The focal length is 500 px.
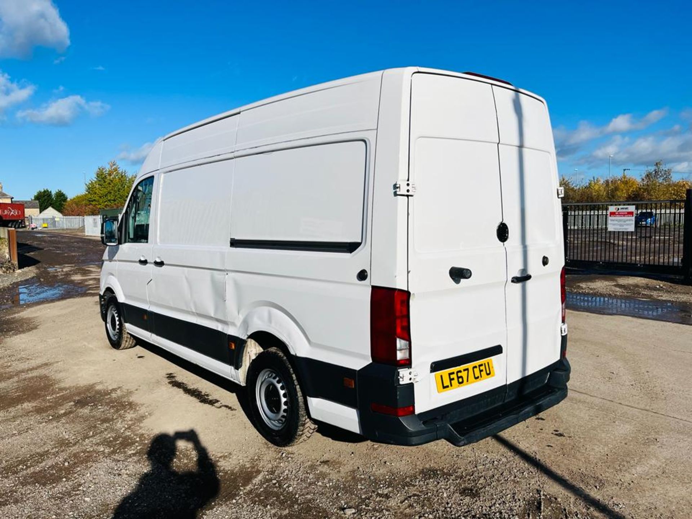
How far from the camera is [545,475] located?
342 centimetres

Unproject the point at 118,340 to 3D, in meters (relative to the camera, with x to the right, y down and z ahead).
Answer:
(-3.06, 1.08, 6.79)

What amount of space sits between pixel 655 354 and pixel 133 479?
19.6ft

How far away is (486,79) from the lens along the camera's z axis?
3545 mm

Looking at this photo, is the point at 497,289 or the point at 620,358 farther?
the point at 620,358

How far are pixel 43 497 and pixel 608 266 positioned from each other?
13.2m

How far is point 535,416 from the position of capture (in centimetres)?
429

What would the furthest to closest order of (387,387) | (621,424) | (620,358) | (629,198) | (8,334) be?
(629,198) > (8,334) > (620,358) > (621,424) > (387,387)

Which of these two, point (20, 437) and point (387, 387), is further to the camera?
point (20, 437)

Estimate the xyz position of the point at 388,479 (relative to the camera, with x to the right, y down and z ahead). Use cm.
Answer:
(29, 150, 345)

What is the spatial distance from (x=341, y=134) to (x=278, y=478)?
2.38m

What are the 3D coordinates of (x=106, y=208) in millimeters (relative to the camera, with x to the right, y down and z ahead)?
(-26201, -5627, 55312)

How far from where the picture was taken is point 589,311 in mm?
8938

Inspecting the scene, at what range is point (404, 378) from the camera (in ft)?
9.68

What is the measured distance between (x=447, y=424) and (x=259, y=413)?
160cm

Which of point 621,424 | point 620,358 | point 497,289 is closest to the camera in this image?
point 497,289

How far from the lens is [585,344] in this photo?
6.77 metres

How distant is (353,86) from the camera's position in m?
3.31

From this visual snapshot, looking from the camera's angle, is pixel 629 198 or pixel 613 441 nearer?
pixel 613 441

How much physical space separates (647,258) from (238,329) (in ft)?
52.7

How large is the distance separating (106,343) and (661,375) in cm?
712

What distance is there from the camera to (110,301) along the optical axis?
6.89 metres

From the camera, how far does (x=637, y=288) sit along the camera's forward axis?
37.4 ft
